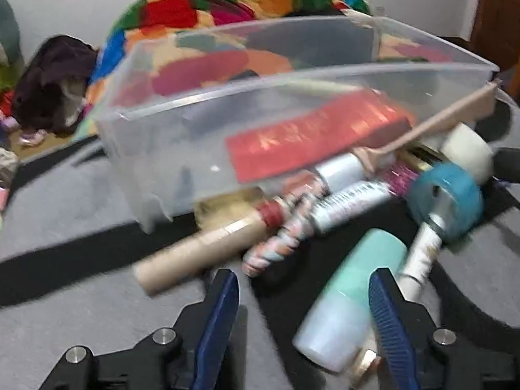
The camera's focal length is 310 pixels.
Please tell me the depth of the stiff beige tube @ (200, 251) as seen from the camera. Use a full sentence.
=> The camera depth at the stiff beige tube @ (200, 251) is 5.6 in.
Tell me how wide the stiff beige tube @ (200, 251) is. Tell me briefly.
=> The width of the stiff beige tube @ (200, 251) is 0.7 in.
